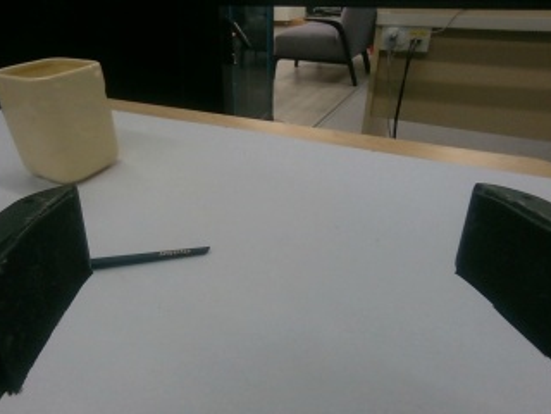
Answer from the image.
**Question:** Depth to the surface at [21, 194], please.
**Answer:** roughly 0.362 meters

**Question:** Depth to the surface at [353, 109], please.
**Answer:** roughly 2.878 meters

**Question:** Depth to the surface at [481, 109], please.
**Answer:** roughly 1.468 meters

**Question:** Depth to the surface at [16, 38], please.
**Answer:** roughly 0.893 meters

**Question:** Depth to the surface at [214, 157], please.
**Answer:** roughly 0.439 meters

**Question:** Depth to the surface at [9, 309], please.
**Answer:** roughly 0.060 meters

